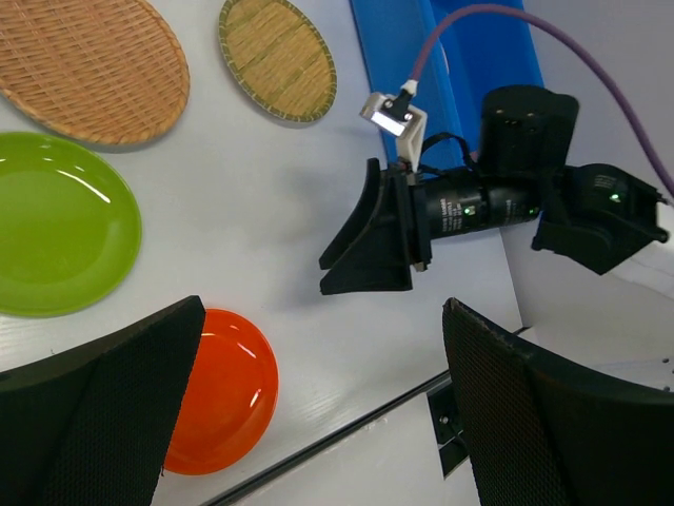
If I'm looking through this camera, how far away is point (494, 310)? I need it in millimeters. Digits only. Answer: 786
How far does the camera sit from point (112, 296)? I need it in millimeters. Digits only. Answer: 366
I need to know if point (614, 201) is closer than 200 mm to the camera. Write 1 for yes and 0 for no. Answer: 0
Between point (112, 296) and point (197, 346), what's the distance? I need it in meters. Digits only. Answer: 0.272
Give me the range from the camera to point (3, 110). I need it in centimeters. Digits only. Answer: 33.8
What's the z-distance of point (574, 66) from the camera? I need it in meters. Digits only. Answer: 0.745
